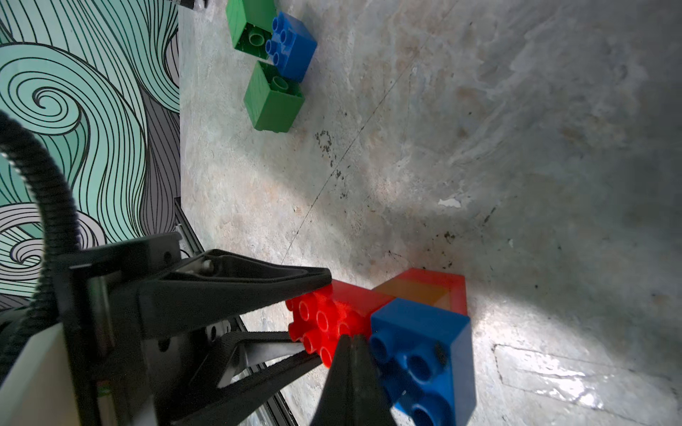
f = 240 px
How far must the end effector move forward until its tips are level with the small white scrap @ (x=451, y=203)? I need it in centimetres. ~5.2 centimetres
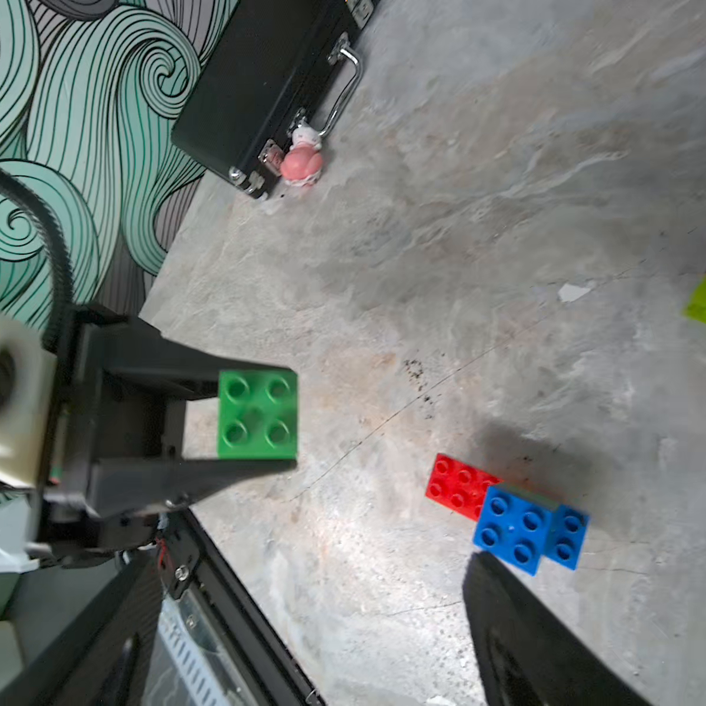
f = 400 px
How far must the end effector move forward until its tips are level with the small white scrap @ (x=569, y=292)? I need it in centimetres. ~24.7 centimetres
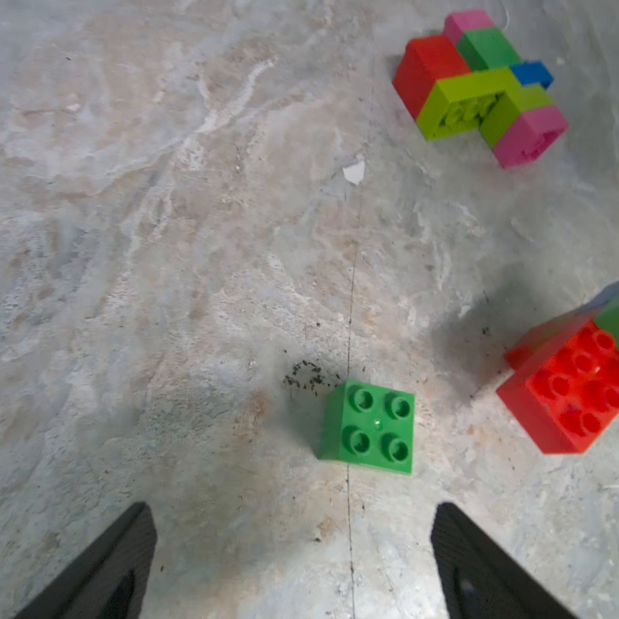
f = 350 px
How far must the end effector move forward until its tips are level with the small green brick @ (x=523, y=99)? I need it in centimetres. ~22.0 centimetres
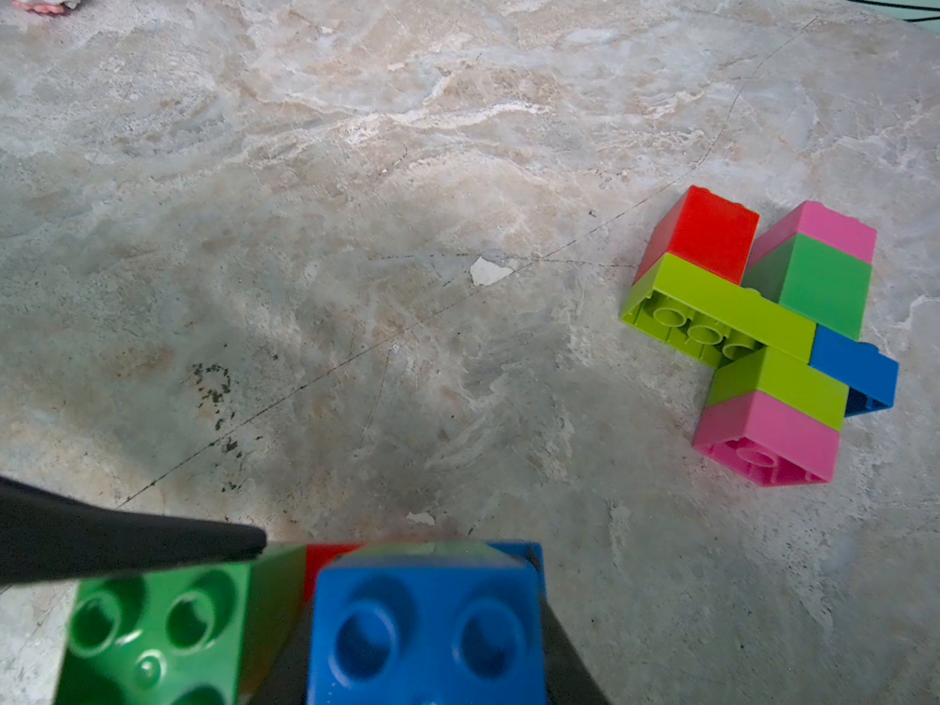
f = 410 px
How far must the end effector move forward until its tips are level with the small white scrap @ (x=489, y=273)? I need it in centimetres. ~14.2 centimetres
